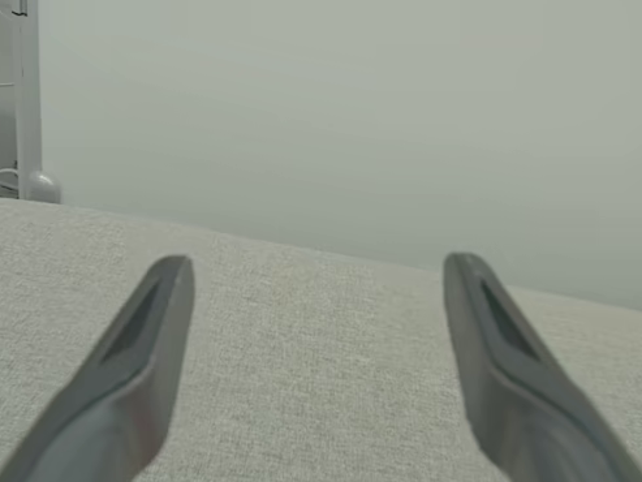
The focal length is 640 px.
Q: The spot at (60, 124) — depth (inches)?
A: Roughly 27.2 in.
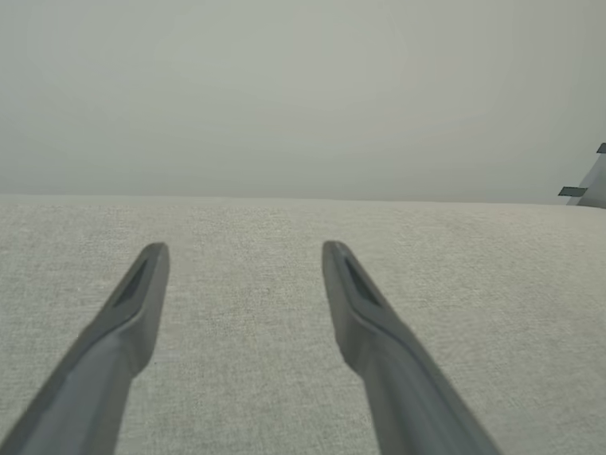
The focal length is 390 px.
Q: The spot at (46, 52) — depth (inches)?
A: Roughly 16.6 in.
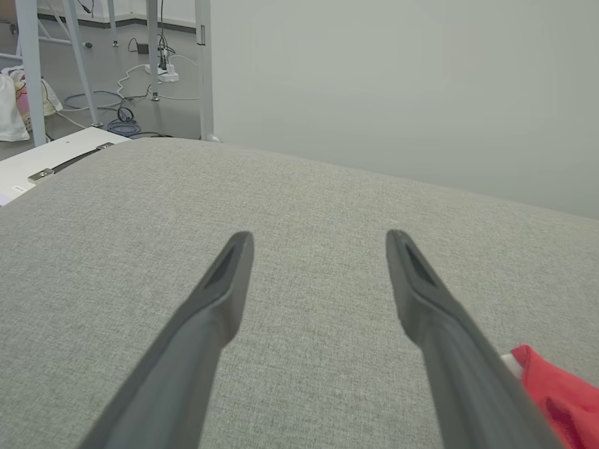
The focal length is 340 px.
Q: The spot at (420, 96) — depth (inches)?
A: Roughly 22.7 in.
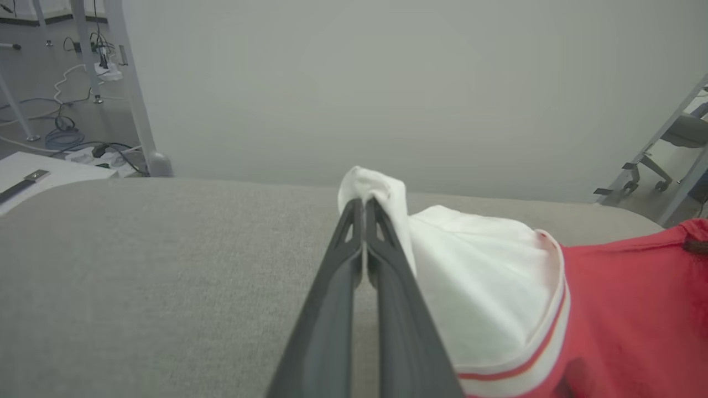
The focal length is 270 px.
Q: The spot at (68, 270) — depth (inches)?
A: Roughly 9.0 in.
